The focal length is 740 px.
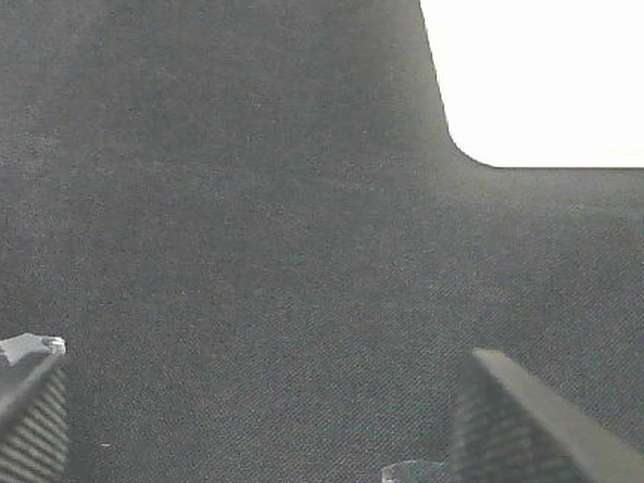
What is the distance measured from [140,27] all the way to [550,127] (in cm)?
29.4

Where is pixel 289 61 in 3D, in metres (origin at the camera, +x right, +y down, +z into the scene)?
(-0.023, -0.127, 0.522)

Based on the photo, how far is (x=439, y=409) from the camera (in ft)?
1.23

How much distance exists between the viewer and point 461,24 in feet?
1.78

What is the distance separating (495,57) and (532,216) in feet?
0.43

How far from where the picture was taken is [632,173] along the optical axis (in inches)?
18.78

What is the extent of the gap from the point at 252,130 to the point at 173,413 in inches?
7.77

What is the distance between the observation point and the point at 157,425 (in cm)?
35.9

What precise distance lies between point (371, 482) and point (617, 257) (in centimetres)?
19.5

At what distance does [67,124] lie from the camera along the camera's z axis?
47.3cm

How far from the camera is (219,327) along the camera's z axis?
392 millimetres

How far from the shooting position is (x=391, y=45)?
1.768 ft

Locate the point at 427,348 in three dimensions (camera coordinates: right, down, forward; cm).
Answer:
(5.4, 5.5, 39.5)

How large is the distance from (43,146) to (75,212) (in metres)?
0.06

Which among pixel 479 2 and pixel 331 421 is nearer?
pixel 331 421

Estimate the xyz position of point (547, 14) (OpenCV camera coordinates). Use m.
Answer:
(0.158, -0.160, 0.536)

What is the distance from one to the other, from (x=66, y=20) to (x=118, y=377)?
0.973 feet

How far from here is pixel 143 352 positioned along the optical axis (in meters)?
0.38

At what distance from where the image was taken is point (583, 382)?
1.280 ft

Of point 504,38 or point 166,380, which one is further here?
point 504,38
